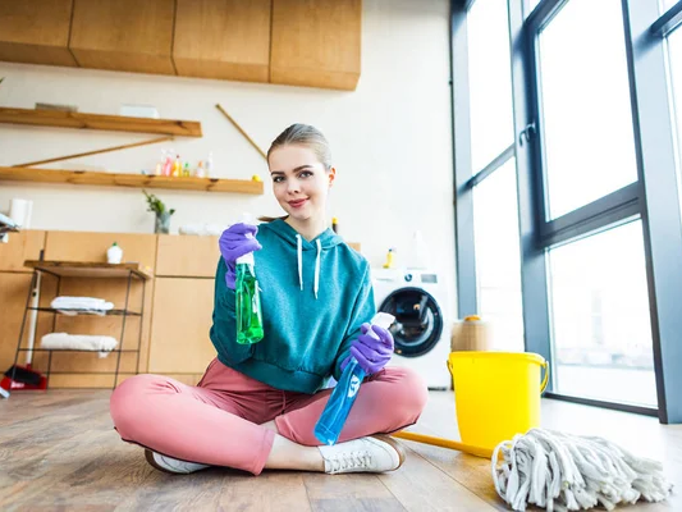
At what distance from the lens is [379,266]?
13.0 feet

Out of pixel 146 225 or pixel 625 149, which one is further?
pixel 146 225

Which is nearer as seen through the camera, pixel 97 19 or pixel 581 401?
pixel 581 401

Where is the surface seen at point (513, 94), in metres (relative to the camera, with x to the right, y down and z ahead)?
(1.07, -1.01, 3.26)

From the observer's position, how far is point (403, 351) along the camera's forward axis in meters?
3.37

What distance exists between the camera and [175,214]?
12.6ft

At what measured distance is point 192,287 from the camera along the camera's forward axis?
3.35 m

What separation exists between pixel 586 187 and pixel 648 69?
0.64 m

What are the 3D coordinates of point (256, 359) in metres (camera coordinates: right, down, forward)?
(-0.20, 0.25, 1.26)

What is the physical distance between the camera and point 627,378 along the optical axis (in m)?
2.34

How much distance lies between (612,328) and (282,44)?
115 inches

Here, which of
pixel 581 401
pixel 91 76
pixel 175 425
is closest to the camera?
pixel 175 425

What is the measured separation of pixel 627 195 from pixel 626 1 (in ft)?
2.71

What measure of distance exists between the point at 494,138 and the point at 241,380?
3.01 metres

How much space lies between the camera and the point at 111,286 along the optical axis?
130 inches

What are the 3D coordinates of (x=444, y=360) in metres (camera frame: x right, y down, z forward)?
(0.67, 0.67, 3.39)

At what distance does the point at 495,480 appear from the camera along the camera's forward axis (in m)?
0.97

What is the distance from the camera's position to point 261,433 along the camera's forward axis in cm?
109

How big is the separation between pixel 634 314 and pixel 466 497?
5.67 ft

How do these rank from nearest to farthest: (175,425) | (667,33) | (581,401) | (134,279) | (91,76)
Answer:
(175,425) → (667,33) → (581,401) → (134,279) → (91,76)

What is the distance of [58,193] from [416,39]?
3.05 metres

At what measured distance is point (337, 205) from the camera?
159 inches

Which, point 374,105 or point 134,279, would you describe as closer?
point 134,279
